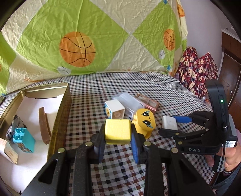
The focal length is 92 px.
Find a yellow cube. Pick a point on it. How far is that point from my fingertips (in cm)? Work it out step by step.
Where the fingertips would meet: at (117, 127), depth ≈ 13.1 cm
Yellow cube: at (117, 131), depth ≈ 10.0 cm
Forward = object depth - fingertip depth = 10.0 - 13.1 = -3.1 cm
Right of the fingertips ≈ 0.0 cm
Down from the fingertips ≈ -0.3 cm
Total distance = sqrt(forward^2 + right^2 + down^2) = sqrt((-3.1)^2 + 0.0^2 + (-0.3)^2) = 3.1 cm
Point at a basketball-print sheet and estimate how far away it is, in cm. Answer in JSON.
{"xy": [75, 37], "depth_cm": 26.5}
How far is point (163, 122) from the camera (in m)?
0.194
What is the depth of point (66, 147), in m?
0.133
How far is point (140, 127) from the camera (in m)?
0.156
